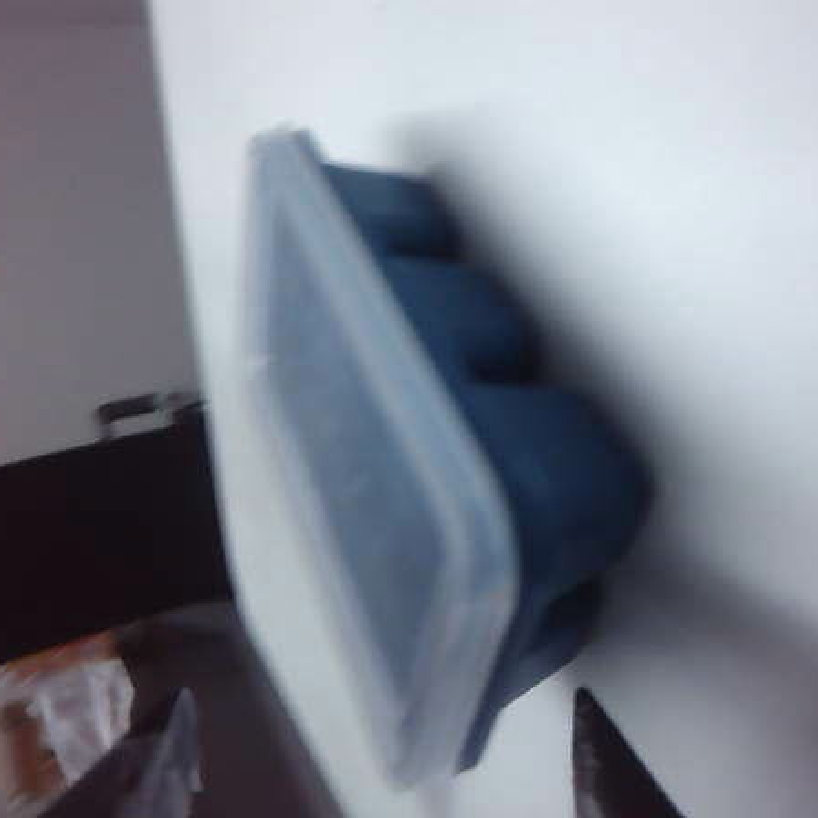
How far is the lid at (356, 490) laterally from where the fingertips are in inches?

left 0.4

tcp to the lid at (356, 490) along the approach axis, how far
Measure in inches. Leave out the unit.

2.3

